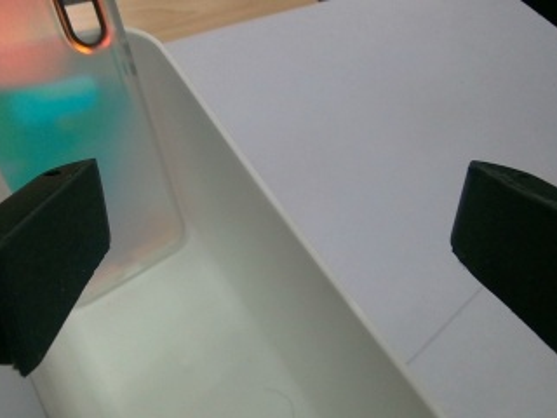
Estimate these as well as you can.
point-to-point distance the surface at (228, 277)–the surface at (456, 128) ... 10.3 inches
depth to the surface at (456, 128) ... 13.9 inches
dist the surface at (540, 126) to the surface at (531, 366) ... 9.9 inches
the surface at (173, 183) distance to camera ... 8.7 inches
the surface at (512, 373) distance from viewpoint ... 9.6 inches
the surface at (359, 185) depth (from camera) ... 11.3 inches
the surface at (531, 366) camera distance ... 9.8 inches
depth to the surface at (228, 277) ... 8.5 inches
